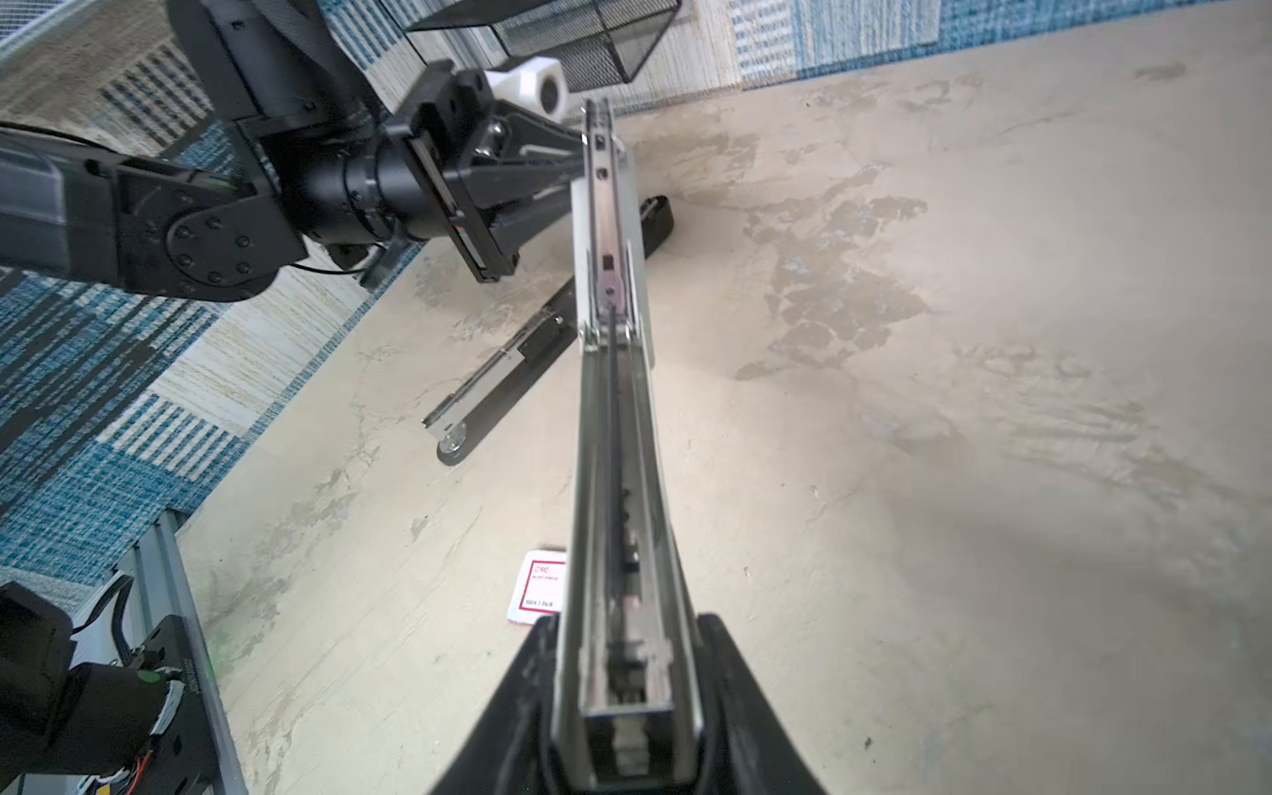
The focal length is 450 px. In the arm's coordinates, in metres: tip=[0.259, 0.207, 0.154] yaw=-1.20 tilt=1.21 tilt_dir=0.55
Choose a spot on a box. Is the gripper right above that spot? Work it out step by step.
Box: at (540, 588)
Spot straight below the gripper: (623, 647)
Offset right in the image ≈ -0.114 m
Offset up in the image ≈ 0.066 m
Image right, in the arm's axes = (cos(yaw), sin(yaw)) = (cos(-1.20), sin(-1.20)) = (0.362, -0.932)
Image up, in the arm's axes = (-sin(yaw), cos(yaw)) = (0.932, 0.362)
Move = offset right × image right + offset up × image up = -0.114 × (0.362, -0.932) + 0.066 × (0.932, 0.362) = (0.020, 0.130) m
Target = tip + move = (0.259, 0.207) + (0.020, 0.130) = (0.279, 0.337) m
Distance to move = √(0.020² + 0.130²) = 0.132 m
Lined up (within 0.02 m)? 0.132 ≥ 0.02, so no
